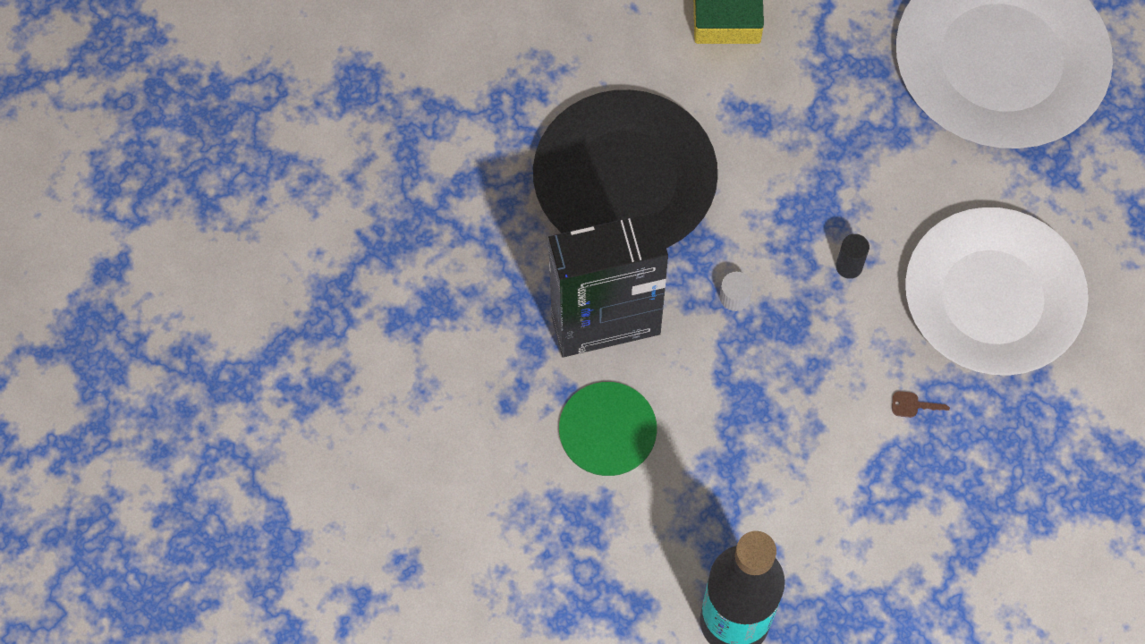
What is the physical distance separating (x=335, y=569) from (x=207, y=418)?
184 mm

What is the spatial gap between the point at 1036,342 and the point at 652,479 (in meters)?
0.369

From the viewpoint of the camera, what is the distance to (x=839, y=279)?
5.946 ft

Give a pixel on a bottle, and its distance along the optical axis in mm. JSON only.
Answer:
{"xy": [742, 592], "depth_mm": 1532}

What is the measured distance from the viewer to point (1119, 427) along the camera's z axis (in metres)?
1.758

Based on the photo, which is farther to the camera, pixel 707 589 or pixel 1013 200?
pixel 1013 200

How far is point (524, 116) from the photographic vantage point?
1.876m

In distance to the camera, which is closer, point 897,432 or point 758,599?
point 758,599

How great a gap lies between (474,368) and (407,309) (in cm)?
8.5

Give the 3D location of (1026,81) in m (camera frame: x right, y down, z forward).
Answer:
(0.432, -0.229, 1.882)

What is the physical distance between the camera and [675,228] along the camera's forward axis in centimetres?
181.8

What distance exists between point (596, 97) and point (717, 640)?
533 millimetres

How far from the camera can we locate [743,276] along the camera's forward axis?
1786mm

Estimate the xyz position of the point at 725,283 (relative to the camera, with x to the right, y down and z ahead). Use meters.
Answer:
(0.138, -0.034, 1.783)

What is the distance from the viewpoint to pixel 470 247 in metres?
1.827

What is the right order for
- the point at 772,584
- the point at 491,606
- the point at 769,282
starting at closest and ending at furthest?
the point at 772,584
the point at 491,606
the point at 769,282

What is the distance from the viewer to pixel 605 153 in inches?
73.10

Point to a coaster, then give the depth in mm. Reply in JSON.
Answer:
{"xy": [607, 428], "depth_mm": 1756}

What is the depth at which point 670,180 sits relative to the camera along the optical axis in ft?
6.057
